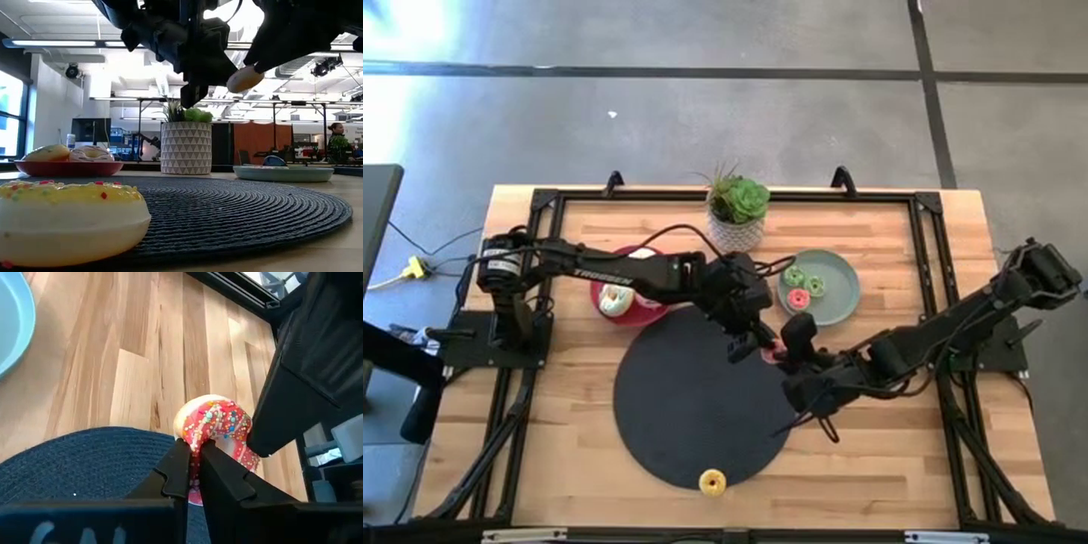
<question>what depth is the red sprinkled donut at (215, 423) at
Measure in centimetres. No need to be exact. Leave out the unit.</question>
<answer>10</answer>
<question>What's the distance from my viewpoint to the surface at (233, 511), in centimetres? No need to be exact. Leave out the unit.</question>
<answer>6</answer>
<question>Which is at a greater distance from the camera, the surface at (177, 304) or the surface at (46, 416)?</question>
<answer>surface at (177, 304)</answer>
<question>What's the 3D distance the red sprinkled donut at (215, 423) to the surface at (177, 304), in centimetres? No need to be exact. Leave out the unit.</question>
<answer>29</answer>
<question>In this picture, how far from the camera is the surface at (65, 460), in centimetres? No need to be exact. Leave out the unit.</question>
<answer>19</answer>
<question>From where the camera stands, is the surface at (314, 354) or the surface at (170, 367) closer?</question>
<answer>surface at (314, 354)</answer>
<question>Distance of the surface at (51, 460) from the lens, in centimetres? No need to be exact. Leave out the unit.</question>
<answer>19</answer>
